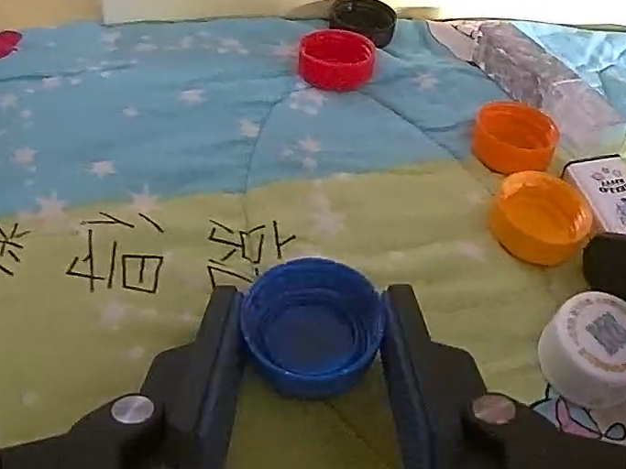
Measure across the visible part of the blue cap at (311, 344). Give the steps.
Real size ≈ 3.0 cm
Endpoints: (311, 257), (311, 398)
Apparent size = 398 − 257 = 141 px
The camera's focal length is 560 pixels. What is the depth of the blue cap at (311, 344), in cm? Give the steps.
Distance = focal length × real size / apparent size = 560 × 3.0 / 141 = 11.9 cm
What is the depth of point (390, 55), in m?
0.238
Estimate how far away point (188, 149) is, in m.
0.178
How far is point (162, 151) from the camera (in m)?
0.175
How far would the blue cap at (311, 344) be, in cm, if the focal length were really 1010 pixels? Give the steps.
Distance = focal length × real size / apparent size = 1010 × 3.0 / 141 = 21.5 cm
